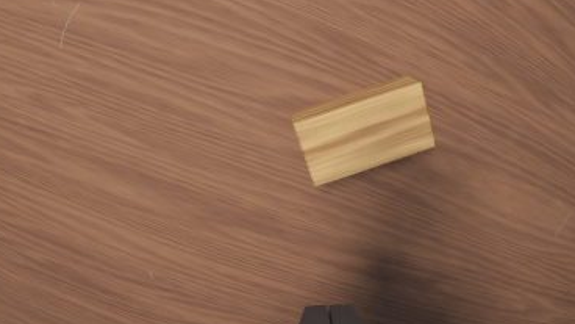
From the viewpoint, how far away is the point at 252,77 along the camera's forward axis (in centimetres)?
21.6

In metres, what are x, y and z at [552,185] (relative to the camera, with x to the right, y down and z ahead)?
(0.181, 0.016, 0.243)

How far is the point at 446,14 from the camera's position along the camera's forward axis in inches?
8.15

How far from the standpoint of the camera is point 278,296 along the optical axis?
0.263 m

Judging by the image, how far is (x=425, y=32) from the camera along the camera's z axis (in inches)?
8.28

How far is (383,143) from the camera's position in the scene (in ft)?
0.661

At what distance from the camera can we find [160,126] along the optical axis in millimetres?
224

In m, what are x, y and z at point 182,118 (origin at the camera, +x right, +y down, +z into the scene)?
(-0.058, -0.024, 0.222)

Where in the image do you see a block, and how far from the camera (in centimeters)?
[364,129], 19.9 centimeters

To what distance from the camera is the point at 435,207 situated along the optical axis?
24.5 cm

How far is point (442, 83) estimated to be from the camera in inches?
8.65
